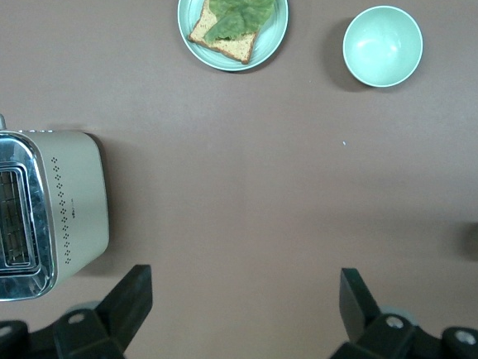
How much distance separates the camera from the toaster at 53,210, in meters? -> I'd say 0.471 metres.
L/R offset to the toaster at 53,210 from the tips, in meters? -> 0.306 metres to the left or so.
